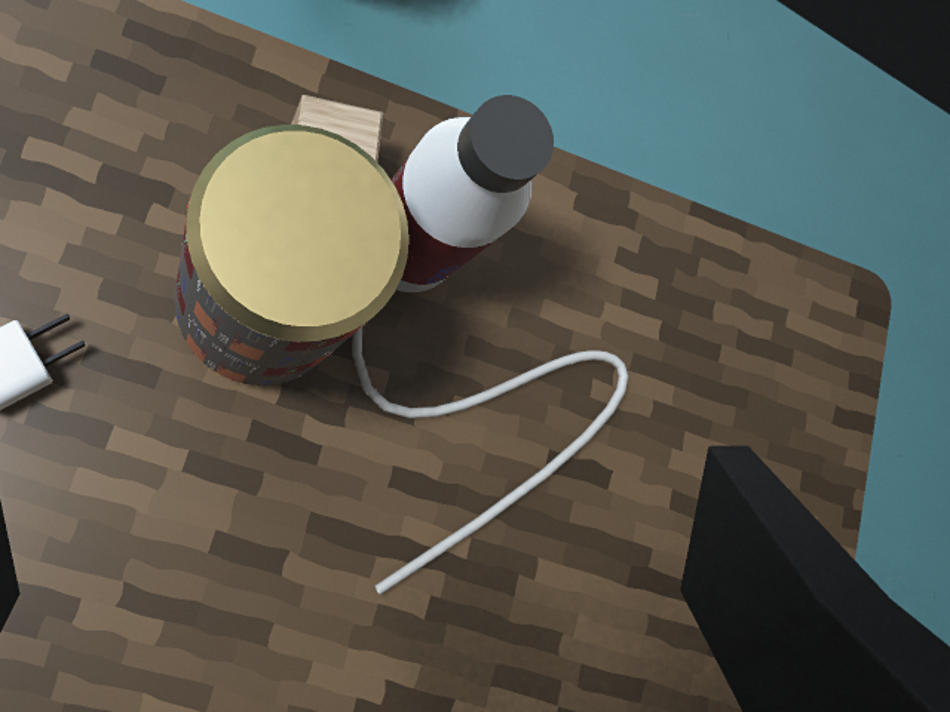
The can at x=287, y=252: how far in front of the fingers, along the direction the hand points (mm)? Leave out the unit.

181

The plug at x=9, y=364, left of the hand or right of it?

left

What distance along the pointing axis separates the jaws from the bottle at x=469, y=186 (mm)? Leave out the unit.

215

How far must I push the gripper forward so the fingertips line up with the plug at x=9, y=364 (mm)? Leave out the unit.

223

how far ahead along the gripper direction is the spot at x=328, y=21
Answer in mm. Leave out the unit.

362

In the left-right direction, how far is the can at x=287, y=252 from the fingers (mm)? Leave out the unit. Positive means right.

-19

Give the along-axis distance from the fingertip plane to the spot at x=679, y=48. Answer in mm. Leave out the unit.

402

how much sideways and how much vertical for the gripper to target the spot at x=679, y=48
Answer in mm. Leave out the unit. Count right and up as positive.

175, 12

